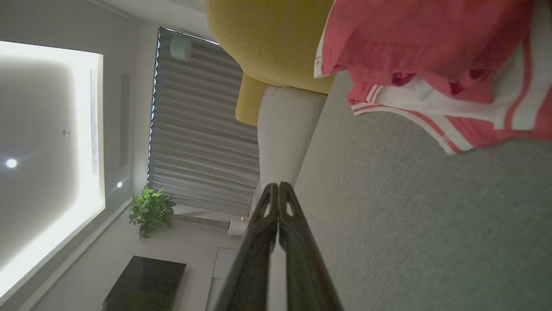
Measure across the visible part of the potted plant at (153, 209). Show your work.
True size ≈ 71.5 cm
Opposite edges: (133, 223), (171, 197)
Size in the image = sqrt((171 - 133)^2 + (223 - 197)^2) = 46 px
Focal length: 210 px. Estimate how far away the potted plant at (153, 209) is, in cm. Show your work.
Distance from the camera = focal length * true size / size in the image = 210 * 71.5 / 46 = 326.4 cm
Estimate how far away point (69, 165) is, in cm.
247.2
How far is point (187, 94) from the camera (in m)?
3.605
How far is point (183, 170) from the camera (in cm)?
409.6
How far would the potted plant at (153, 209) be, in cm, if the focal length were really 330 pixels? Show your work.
Distance from the camera = focal length * true size / size in the image = 330 * 71.5 / 46 = 512.9 cm
